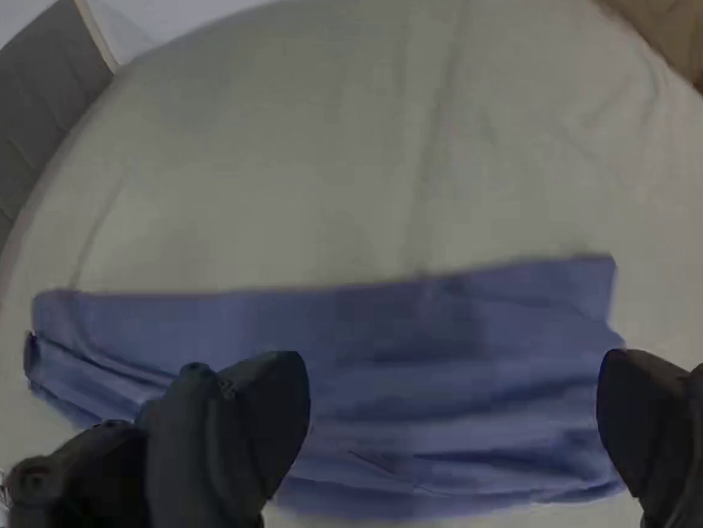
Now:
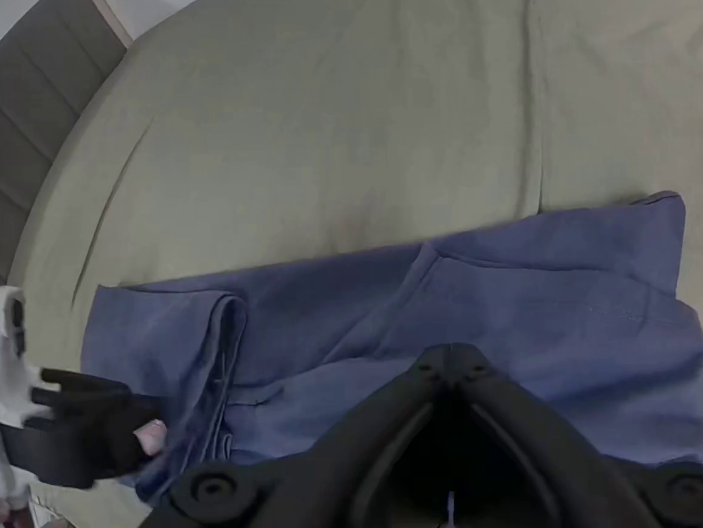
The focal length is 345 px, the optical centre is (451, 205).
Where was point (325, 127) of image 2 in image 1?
[271, 185]
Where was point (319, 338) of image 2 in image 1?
[251, 344]
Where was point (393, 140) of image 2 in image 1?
[319, 202]
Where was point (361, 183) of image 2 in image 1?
[292, 234]
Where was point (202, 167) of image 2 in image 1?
[175, 205]
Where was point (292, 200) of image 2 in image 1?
[242, 242]
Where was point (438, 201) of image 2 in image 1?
[343, 252]
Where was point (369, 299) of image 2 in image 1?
[287, 320]
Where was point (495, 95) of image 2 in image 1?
[401, 169]
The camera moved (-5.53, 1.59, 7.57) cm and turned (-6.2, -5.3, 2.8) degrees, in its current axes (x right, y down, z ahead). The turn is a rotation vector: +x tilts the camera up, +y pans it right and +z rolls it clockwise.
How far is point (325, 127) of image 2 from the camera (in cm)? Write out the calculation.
Match in image 1: (271, 185)
Lens distortion: too large to triangulate
Depth ≈ 27.2 cm
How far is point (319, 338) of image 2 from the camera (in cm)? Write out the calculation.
Match in image 1: (251, 344)
Lens distortion: too large to triangulate
Depth ≈ 17.6 cm
